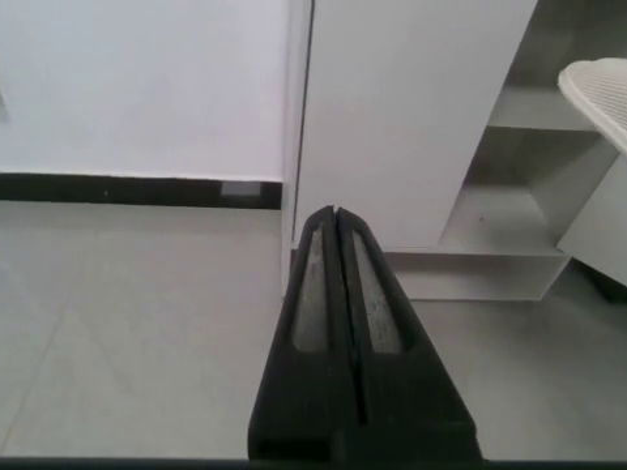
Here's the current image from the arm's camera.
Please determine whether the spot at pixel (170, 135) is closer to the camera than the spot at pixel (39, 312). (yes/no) No.
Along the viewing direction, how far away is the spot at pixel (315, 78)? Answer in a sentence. Relative to the camera, the spot at pixel (315, 78) sits at a depth of 554 mm.
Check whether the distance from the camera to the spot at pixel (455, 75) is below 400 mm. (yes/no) No.
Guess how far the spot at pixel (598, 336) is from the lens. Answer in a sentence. The camera sees the spot at pixel (598, 336) at a depth of 875 mm.
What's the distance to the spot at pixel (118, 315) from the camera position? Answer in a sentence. The spot at pixel (118, 315) sits 775 mm from the camera.
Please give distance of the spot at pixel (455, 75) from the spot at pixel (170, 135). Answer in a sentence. From the spot at pixel (455, 75) to the spot at pixel (170, 135) it is 590 mm.
